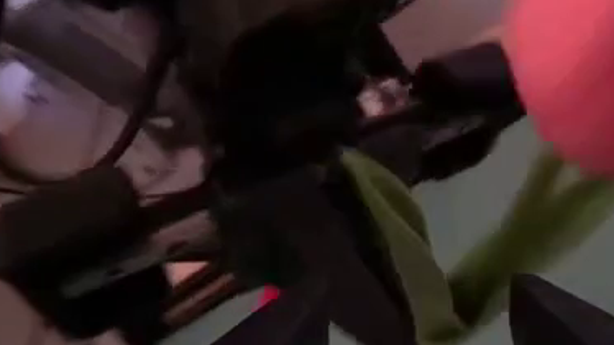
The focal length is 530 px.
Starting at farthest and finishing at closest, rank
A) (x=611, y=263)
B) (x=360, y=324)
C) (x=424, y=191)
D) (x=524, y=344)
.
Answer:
(x=424, y=191) → (x=611, y=263) → (x=360, y=324) → (x=524, y=344)

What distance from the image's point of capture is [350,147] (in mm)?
183

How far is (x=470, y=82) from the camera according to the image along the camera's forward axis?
0.19m

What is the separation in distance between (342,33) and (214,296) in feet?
1.93

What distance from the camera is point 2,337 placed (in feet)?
9.65

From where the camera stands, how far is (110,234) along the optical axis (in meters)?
0.16

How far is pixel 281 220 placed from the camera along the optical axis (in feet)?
0.52

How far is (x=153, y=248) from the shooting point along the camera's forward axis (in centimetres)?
17.2

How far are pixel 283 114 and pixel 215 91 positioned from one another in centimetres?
2.2

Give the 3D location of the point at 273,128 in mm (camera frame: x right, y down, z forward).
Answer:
(-10, -14, 174)

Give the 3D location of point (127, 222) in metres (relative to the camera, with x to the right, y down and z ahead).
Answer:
(-0.051, 0.015, 0.159)

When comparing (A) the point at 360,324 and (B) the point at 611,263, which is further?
(B) the point at 611,263

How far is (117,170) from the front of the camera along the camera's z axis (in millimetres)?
161

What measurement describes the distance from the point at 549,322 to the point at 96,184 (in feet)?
0.41

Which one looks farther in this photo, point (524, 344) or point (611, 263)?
point (611, 263)

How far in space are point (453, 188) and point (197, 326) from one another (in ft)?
1.20

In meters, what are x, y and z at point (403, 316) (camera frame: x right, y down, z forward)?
(0.028, 0.042, 0.152)

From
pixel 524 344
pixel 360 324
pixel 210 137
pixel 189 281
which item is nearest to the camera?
pixel 524 344

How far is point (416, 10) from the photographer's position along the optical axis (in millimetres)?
2440

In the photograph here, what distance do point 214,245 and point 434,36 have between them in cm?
220.7

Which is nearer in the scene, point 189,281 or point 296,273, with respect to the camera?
point 296,273

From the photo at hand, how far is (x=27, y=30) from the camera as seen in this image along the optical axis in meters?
1.53

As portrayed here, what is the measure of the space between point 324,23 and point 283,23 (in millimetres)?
14
